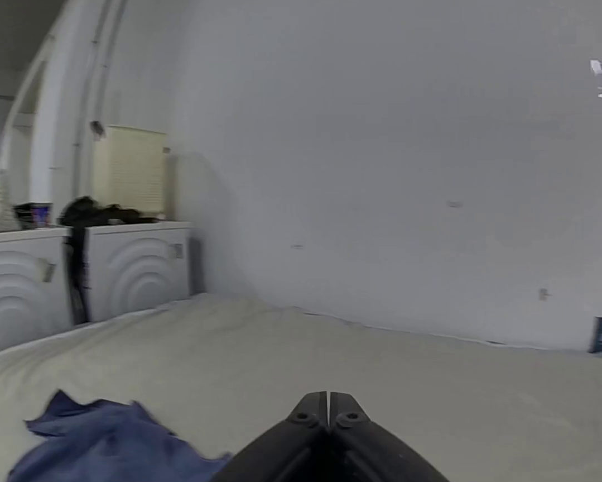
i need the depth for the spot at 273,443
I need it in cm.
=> 7.4 centimeters.
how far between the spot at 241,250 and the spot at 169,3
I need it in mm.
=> 2136 millimeters.
